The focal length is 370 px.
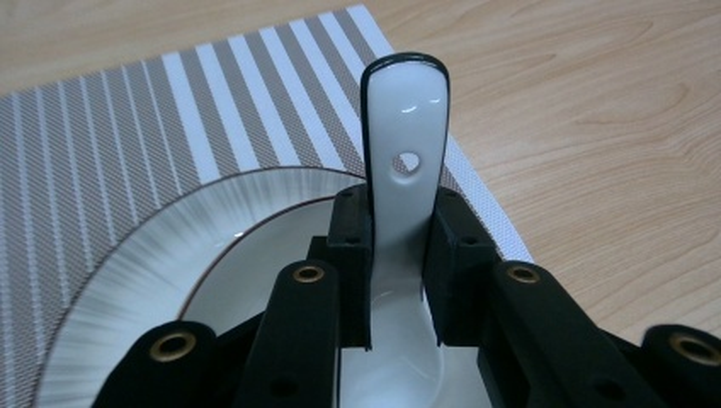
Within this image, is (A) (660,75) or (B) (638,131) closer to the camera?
(B) (638,131)

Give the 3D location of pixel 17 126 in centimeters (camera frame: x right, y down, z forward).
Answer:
(-20.6, -4.7, 22.1)

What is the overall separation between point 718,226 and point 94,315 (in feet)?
1.079

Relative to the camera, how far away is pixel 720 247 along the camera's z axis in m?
0.210

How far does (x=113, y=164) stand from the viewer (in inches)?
8.39

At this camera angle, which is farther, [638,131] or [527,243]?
[638,131]

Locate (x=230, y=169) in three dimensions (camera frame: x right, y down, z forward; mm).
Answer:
(-76, -21, 215)

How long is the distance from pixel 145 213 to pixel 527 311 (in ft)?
0.662

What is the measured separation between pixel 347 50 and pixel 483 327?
0.229 meters

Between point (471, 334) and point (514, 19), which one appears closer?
point (471, 334)

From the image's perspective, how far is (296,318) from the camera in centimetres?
6.1

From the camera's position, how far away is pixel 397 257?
9.8 cm

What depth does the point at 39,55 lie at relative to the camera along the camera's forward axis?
9.71 inches

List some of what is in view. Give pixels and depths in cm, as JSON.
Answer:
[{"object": "white plate", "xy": [170, 247], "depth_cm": 17.1}, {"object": "white ceramic spoon", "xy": [405, 196], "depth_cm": 9.1}]

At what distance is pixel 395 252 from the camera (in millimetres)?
97

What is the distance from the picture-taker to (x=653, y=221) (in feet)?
0.705

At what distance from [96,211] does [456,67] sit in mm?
242

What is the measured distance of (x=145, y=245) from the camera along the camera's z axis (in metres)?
0.165
